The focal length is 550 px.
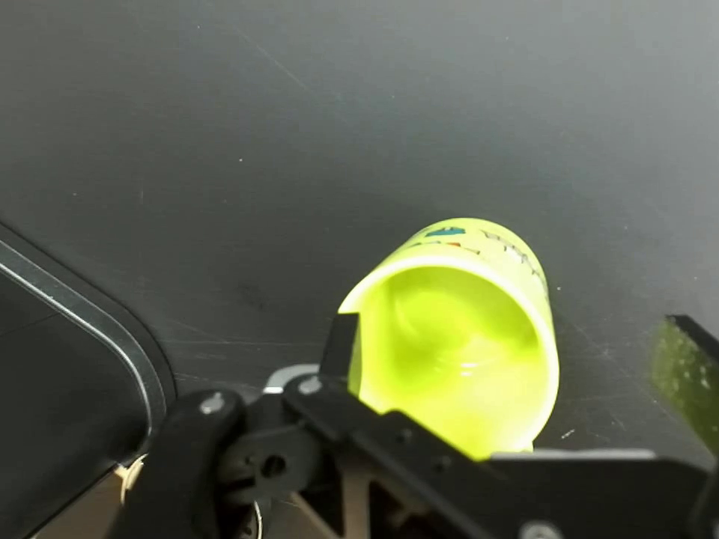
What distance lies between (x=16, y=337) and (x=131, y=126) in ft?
0.447

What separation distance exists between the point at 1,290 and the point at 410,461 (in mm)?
341

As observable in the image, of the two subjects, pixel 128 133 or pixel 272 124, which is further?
pixel 128 133

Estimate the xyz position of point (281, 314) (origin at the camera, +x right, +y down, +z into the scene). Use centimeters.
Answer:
(-4.5, 2.6, 32.5)

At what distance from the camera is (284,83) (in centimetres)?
28.9

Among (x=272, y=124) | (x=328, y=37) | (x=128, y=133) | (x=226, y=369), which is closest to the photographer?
(x=328, y=37)

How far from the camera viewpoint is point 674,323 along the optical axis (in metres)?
0.145

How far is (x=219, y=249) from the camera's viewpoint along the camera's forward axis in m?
0.326

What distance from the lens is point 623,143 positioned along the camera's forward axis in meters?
0.247

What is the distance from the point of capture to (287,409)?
0.114 m

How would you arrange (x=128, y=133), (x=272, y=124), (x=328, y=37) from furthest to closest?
(x=128, y=133)
(x=272, y=124)
(x=328, y=37)

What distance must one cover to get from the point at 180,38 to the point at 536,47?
18.4 cm

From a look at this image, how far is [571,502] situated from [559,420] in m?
0.226

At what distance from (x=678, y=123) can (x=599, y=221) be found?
0.055m

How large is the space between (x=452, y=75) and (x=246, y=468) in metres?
0.212

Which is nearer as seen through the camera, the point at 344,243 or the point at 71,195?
the point at 344,243

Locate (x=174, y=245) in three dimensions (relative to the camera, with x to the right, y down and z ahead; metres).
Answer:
(-0.108, -0.014, 0.334)

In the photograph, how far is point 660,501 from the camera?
3.22 inches

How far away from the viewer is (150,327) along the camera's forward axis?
354 mm

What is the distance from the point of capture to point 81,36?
317 mm

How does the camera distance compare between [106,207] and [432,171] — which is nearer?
[432,171]

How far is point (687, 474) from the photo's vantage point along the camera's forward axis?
0.087 m

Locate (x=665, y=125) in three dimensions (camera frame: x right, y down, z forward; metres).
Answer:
(0.140, -0.066, 0.240)
